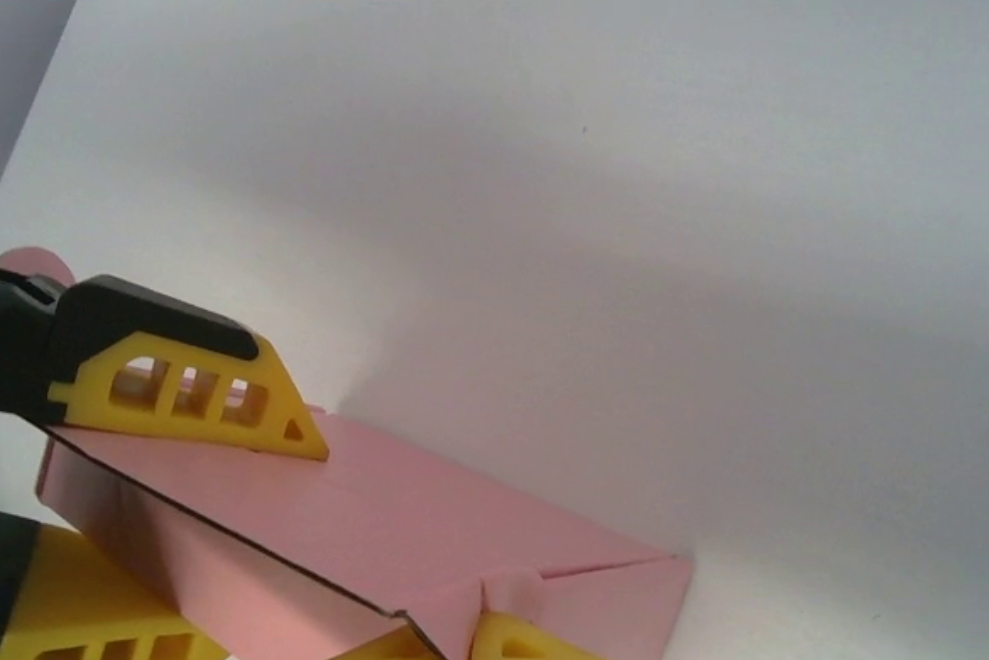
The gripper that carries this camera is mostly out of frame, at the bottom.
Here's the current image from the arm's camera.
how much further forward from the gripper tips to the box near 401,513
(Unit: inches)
roughly 1.3 inches
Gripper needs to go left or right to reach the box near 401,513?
left
